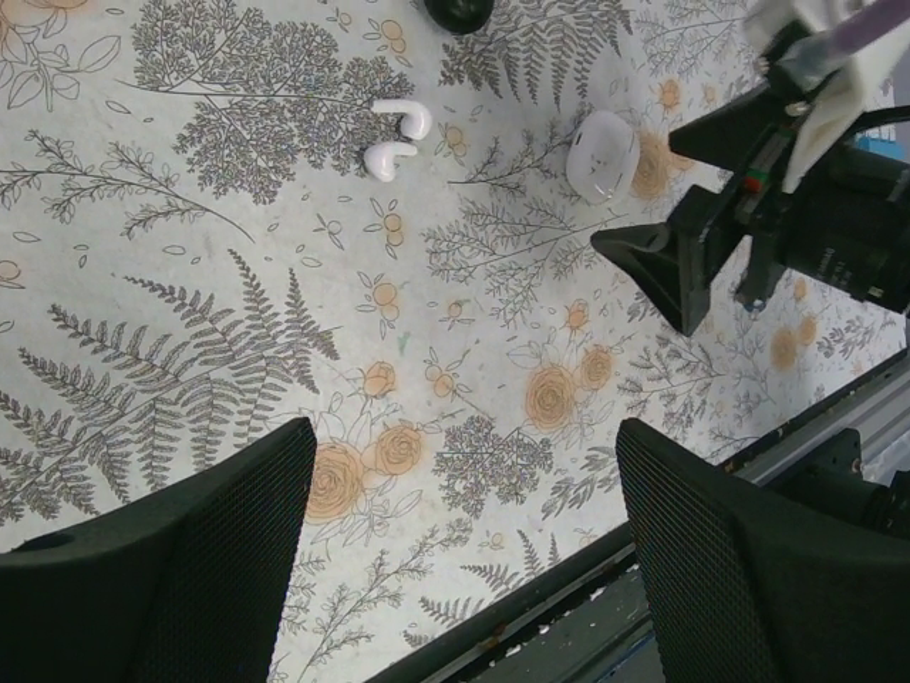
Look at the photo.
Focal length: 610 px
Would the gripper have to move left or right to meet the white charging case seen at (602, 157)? It's right for the white charging case seen at (602, 157).
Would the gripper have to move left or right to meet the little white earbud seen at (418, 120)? It's left for the little white earbud seen at (418, 120).
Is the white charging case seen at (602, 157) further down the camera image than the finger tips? No.
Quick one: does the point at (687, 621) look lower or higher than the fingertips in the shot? The point at (687, 621) is lower in the shot.
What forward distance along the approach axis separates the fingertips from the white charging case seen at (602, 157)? 26.4 cm more.
